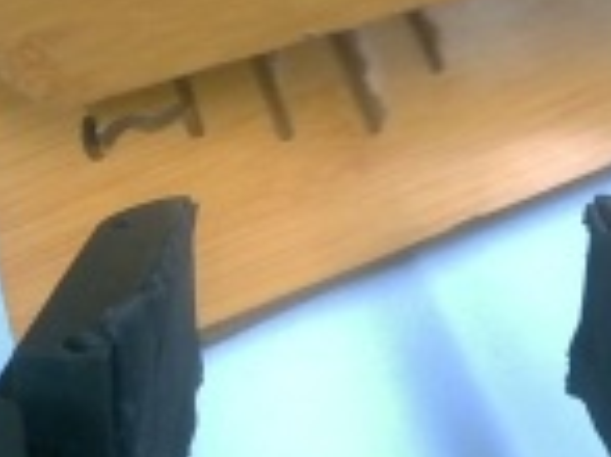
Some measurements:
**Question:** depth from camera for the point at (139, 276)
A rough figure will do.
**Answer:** Approx. 0.09 metres.

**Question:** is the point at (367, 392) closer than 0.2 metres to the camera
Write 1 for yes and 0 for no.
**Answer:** 1

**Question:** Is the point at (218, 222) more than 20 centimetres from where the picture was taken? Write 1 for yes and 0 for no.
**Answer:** 0

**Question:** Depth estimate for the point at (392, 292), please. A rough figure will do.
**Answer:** Approx. 0.16 metres.

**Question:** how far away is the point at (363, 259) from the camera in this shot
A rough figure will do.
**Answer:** Approx. 0.16 metres.

